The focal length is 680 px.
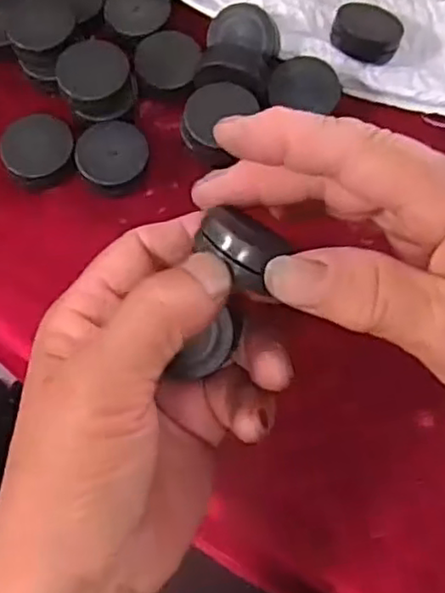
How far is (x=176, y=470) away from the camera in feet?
0.736

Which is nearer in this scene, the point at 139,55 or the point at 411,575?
the point at 411,575

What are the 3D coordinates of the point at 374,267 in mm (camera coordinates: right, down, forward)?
(44, -9, 198)

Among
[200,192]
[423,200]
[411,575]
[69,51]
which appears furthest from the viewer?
[69,51]

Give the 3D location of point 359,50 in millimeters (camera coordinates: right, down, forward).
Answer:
(65, -117, 320)

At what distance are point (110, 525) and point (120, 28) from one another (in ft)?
0.783

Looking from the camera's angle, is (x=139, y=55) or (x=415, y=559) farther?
(x=139, y=55)

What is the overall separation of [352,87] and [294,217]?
103 millimetres

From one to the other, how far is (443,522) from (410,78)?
0.657 feet

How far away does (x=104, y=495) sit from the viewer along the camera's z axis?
19.0 centimetres

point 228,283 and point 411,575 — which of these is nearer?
point 228,283

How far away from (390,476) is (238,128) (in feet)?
0.504

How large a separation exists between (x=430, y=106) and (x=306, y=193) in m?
0.140

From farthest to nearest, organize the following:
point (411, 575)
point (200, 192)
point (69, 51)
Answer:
1. point (69, 51)
2. point (411, 575)
3. point (200, 192)

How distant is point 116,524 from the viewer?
0.641ft

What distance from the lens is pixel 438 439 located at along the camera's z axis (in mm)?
279

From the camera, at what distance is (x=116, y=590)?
0.202 metres

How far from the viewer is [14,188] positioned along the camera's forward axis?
304mm

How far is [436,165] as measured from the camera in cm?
18.9

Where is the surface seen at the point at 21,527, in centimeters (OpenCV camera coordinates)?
(-5.5, 6.3, 18.9)

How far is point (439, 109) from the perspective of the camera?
1.059 ft

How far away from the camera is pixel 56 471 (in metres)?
0.185

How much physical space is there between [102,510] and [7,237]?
15.3 cm
